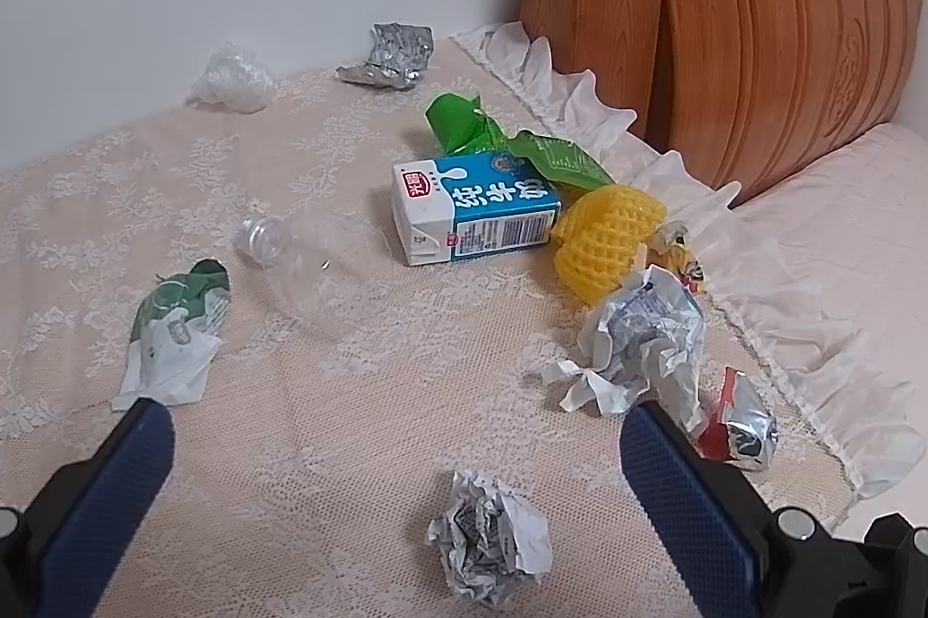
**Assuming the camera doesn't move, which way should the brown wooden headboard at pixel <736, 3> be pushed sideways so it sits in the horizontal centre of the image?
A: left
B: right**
A

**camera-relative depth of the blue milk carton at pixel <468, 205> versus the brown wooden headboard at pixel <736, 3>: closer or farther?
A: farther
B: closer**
B

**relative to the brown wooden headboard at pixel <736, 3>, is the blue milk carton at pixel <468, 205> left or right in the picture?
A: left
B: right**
A

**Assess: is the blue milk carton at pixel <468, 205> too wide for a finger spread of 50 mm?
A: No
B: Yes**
B

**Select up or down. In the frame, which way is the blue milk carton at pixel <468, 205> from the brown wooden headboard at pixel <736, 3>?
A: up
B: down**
B

